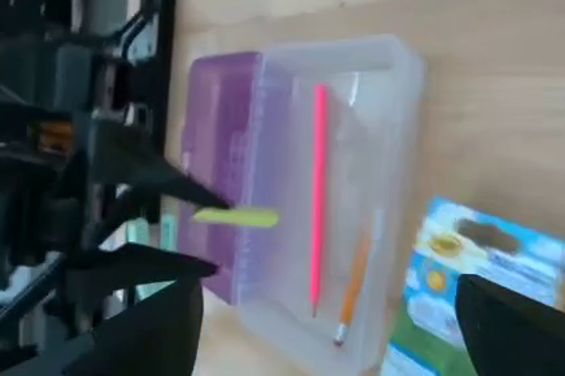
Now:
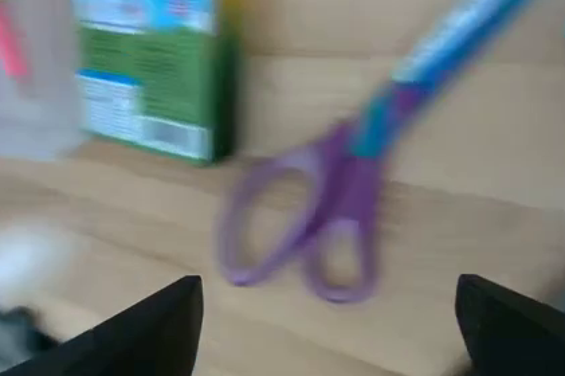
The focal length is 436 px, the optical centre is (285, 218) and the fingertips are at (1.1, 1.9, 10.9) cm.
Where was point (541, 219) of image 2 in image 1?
out of view
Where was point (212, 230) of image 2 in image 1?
out of view
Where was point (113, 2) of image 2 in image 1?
[440, 315]
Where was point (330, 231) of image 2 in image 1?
out of view
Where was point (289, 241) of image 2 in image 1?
out of view
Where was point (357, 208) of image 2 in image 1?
out of view
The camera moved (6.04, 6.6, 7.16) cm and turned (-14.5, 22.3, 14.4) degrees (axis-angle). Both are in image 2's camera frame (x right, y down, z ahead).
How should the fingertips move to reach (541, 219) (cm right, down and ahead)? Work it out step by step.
Match in image 1: out of view, so can't triangulate
Depth by eye ≈ 15.2 cm
Right of the camera = (x - centre x) · depth / focal length = (541 - 285) · 15.2 / 436 = 8.9 cm
Down from the camera = (y - centre y) · depth / focal length = (219 - 218) · 15.2 / 436 = 0.0 cm
Offset = (right, down, depth) - fingertips = (8.9, 0.0, 15.2) - (1.1, 1.9, 10.9) = (7.8, -1.9, 4.3) cm
Between the fingers? no
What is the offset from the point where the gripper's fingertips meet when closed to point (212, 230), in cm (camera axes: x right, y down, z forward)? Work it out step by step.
Match in image 1: out of view, so can't triangulate
Depth by eye ≈ 22.9 cm
Right of the camera = (x - centre x) · depth / focal length = (212 - 285) · 22.9 / 436 = -3.8 cm
Down from the camera = (y - centre y) · depth / focal length = (230 - 218) · 22.9 / 436 = 0.6 cm
Offset = (right, down, depth) - fingertips = (-3.8, 0.6, 22.9) - (1.1, 1.9, 10.9) = (-4.9, -1.3, 12.0) cm
Between the fingers? no
